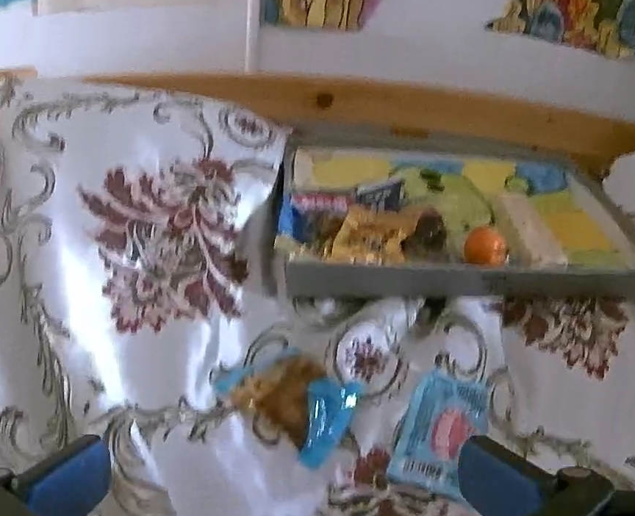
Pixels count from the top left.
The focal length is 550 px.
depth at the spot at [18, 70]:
24.6 inches
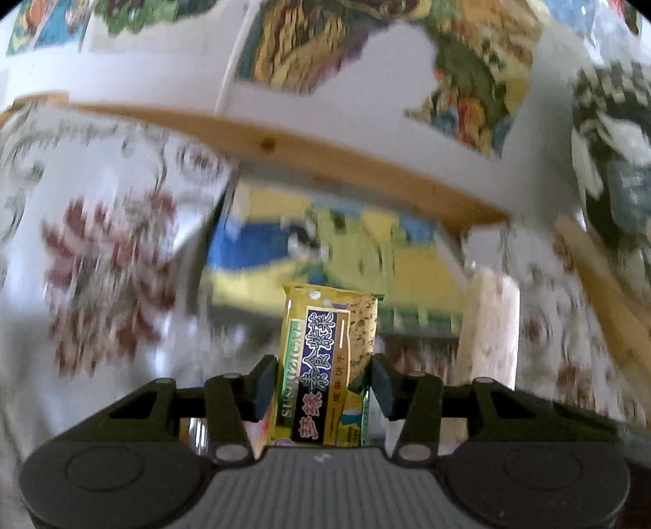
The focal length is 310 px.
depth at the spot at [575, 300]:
13.6 inches
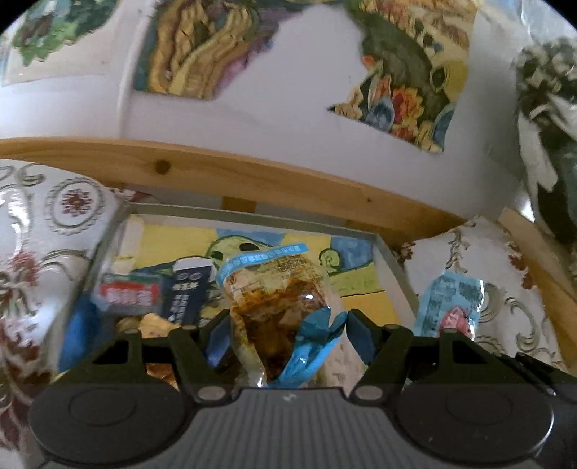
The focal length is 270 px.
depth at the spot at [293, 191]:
13.6 inches
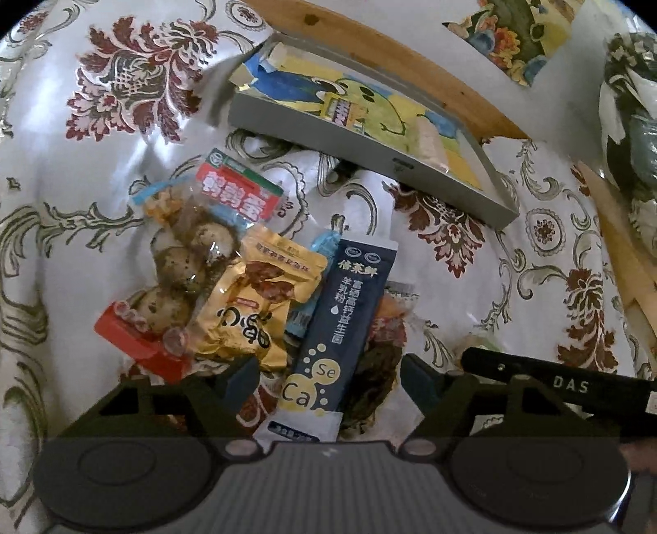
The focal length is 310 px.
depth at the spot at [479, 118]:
17.8 inches
